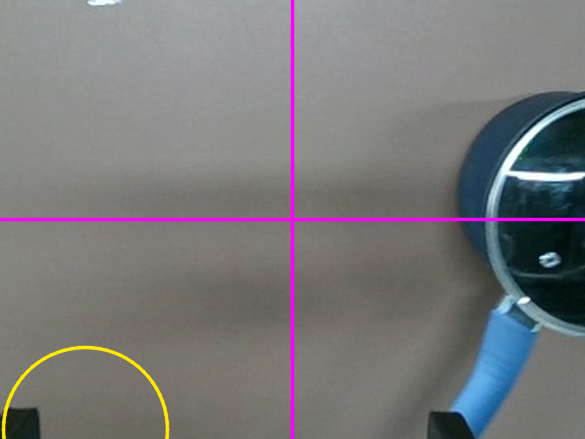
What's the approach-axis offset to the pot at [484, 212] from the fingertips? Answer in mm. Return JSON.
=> {"estimate_mm": 285}
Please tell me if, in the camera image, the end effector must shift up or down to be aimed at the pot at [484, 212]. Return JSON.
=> {"estimate": "up"}
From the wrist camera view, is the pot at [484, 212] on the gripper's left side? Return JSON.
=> {"estimate": false}
